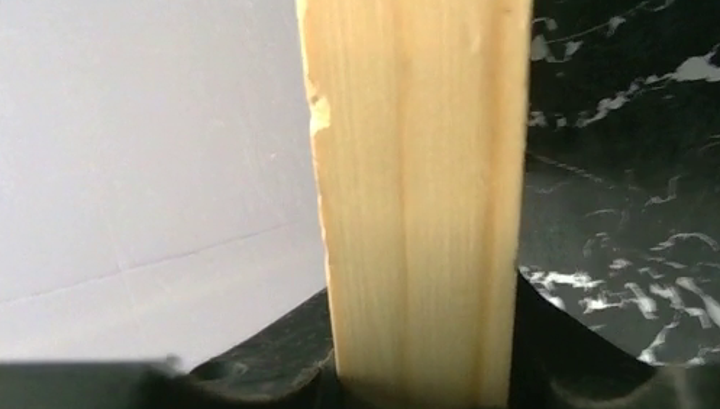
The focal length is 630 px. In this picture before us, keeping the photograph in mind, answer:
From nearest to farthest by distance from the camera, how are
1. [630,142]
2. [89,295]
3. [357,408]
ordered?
[357,408]
[630,142]
[89,295]

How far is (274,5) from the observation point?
1.881ft

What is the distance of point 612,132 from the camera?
1.057 ft

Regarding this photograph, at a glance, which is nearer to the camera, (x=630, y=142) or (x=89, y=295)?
(x=630, y=142)

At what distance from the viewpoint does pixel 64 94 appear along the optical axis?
1.677 ft

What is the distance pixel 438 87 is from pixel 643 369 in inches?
1.77

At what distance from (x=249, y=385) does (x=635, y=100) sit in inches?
11.20

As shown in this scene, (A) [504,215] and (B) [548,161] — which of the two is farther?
(B) [548,161]

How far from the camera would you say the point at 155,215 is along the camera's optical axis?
53.0 cm

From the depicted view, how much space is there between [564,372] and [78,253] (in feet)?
1.624

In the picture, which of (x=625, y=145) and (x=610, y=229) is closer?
(x=625, y=145)

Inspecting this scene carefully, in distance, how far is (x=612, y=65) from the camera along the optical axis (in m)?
0.310

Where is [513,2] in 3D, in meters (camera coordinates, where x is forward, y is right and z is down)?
(0.062, 0.016, -0.021)

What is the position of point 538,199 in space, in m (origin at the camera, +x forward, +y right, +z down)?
(0.393, 0.115, -0.003)

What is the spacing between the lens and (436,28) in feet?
0.210

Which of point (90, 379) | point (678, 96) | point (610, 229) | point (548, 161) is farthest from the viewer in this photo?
point (548, 161)

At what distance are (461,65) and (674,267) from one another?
0.292m

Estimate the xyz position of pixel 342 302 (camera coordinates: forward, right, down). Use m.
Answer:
(0.080, -0.002, 0.012)

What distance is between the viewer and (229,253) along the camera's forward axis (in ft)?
1.801

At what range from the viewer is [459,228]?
0.073 m

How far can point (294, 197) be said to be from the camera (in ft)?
1.874

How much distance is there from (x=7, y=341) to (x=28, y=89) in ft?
0.608

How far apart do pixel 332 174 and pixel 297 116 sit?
1.678 ft
